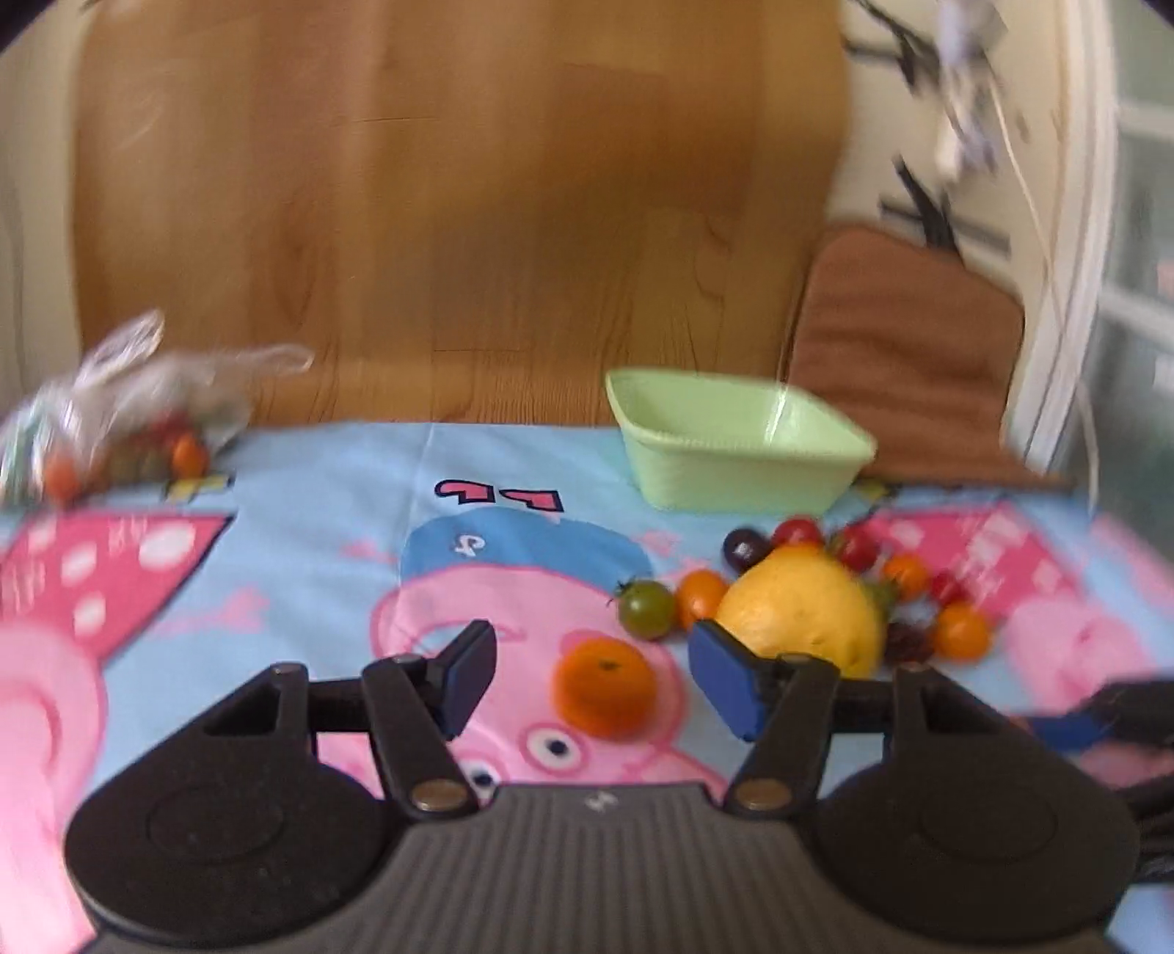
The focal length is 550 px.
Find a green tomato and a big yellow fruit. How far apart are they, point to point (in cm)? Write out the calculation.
Green tomato: at (646, 601), depth ≈ 23.2 cm
Big yellow fruit: at (797, 601), depth ≈ 18.4 cm
Gap in the image plane ≈ 5.1 cm
Depth gap = 23.2 − 18.4 = 4.8 cm
Distance = √(gap in the image plane² + depth gap²) = √(5.1² + 4.8²) = 7.0 cm
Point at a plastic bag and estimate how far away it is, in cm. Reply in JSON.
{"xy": [181, 385], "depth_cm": 31.1}
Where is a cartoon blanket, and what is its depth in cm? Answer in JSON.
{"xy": [336, 548], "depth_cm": 27.3}
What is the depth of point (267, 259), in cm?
39.0
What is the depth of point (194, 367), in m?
0.321
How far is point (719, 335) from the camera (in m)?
0.513
